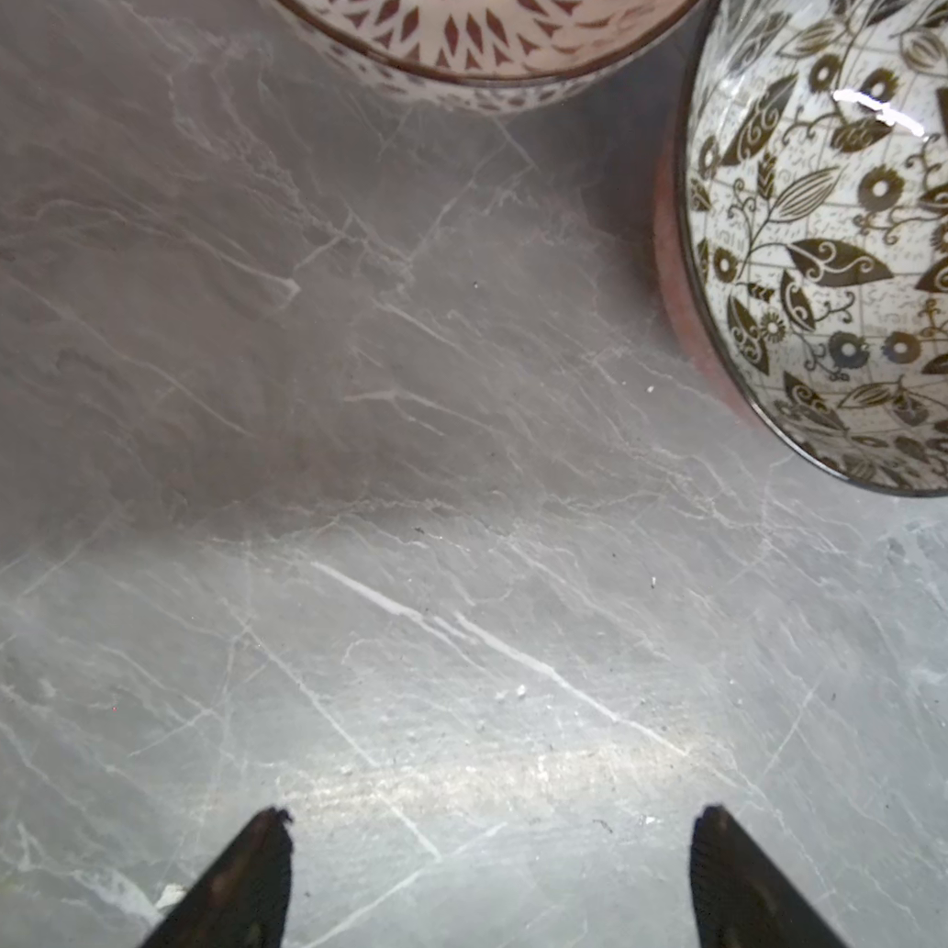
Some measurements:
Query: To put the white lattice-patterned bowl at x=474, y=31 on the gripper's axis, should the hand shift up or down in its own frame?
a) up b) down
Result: a
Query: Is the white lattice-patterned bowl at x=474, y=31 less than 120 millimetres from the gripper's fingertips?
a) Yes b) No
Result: b
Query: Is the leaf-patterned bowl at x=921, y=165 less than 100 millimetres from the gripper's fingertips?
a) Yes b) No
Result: b
